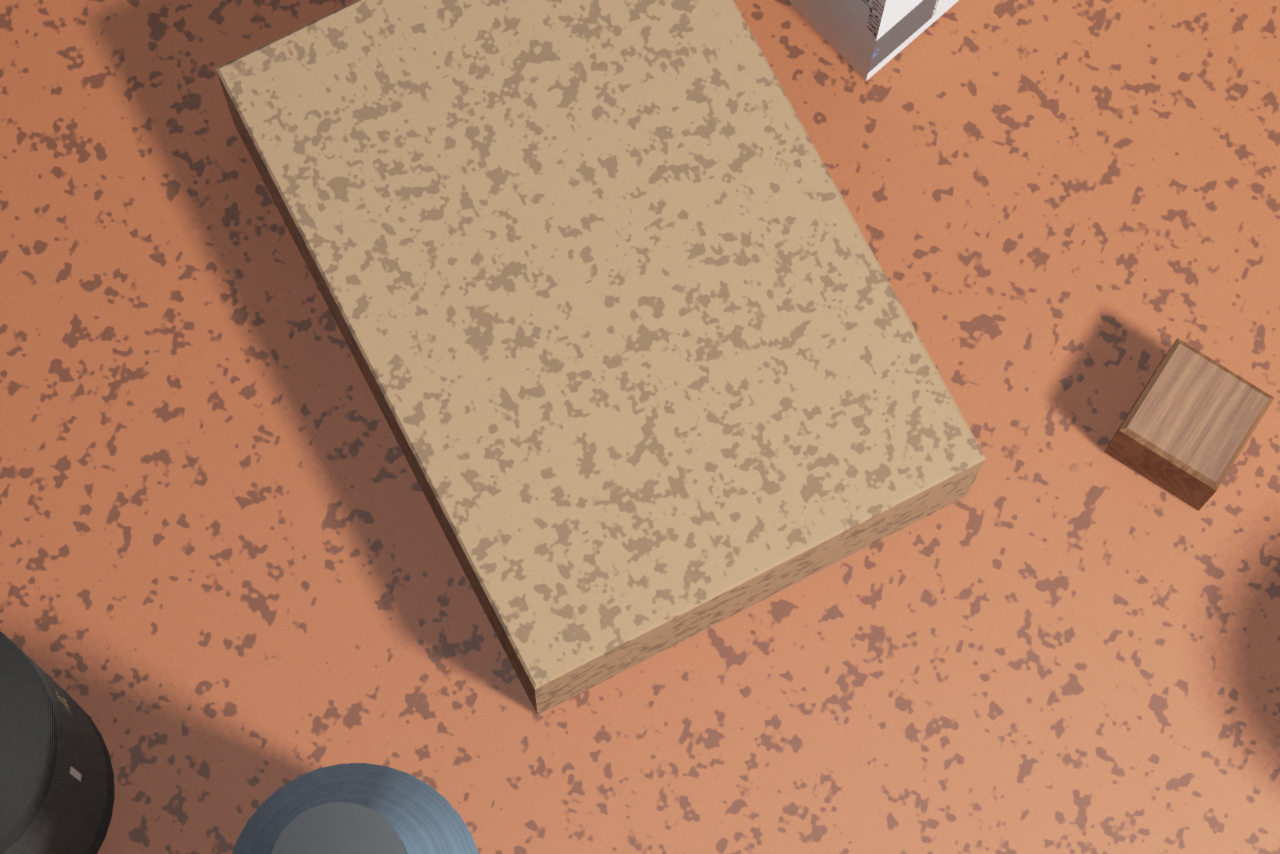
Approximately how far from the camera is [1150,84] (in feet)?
3.102

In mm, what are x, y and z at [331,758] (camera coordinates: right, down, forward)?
(-82, 88, 901)

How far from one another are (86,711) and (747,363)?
0.658 feet

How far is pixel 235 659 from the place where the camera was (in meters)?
0.906

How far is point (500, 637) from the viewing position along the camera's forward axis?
0.894m

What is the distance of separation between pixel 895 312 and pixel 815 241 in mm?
28

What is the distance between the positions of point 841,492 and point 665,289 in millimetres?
70

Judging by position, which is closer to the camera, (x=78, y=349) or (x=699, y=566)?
(x=699, y=566)

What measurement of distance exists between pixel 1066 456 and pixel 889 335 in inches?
2.97

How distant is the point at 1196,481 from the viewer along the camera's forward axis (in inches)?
35.20

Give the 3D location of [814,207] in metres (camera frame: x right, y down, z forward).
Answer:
(0.046, -0.057, 0.884)

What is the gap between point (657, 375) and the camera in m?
0.874

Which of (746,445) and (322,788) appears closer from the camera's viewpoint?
(322,788)

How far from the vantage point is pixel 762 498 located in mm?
867

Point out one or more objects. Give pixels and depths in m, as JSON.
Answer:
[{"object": "block", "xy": [1189, 424], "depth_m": 0.893}]

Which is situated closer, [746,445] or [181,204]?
[746,445]

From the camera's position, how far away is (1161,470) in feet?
2.966

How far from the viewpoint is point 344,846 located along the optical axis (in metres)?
0.727
